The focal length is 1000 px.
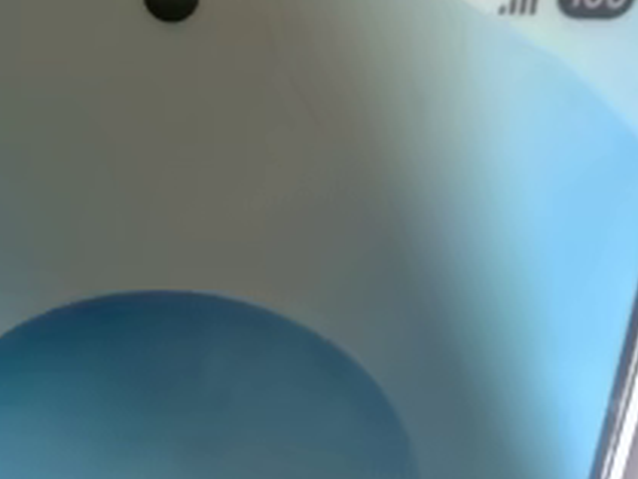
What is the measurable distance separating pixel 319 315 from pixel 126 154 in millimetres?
19

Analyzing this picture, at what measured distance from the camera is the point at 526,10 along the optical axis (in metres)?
0.068

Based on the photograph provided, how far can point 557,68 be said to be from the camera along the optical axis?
70mm

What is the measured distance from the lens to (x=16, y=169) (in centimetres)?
6.8

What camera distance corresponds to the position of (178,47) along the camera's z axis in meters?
0.067

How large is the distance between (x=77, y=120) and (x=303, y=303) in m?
0.021

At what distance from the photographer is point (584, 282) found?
75 mm

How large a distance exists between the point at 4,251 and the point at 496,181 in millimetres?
35

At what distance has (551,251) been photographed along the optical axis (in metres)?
0.074

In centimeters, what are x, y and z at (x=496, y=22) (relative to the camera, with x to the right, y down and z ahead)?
(1.1, -1.4, 6.8)

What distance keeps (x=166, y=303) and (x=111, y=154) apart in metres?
0.012

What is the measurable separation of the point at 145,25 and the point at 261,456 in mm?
35

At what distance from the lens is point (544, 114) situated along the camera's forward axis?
7.1 cm

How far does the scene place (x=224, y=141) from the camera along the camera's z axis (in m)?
0.069

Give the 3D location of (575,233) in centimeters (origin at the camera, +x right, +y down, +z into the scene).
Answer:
(1.8, 0.0, 7.4)

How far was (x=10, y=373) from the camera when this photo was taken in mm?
74

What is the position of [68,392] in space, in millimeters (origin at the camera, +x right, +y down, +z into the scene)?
(-20, 12, 75)
